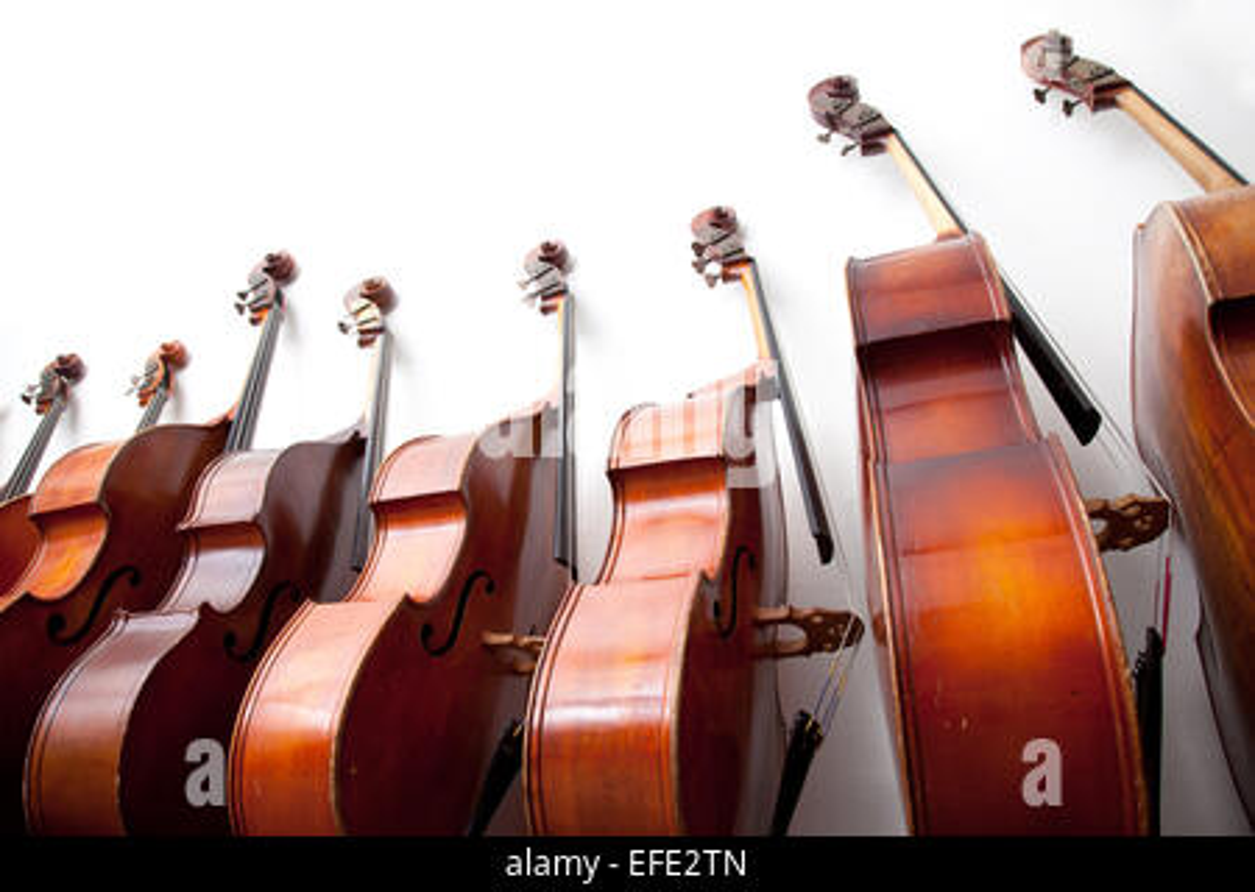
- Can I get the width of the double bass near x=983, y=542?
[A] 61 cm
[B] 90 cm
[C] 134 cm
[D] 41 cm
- A
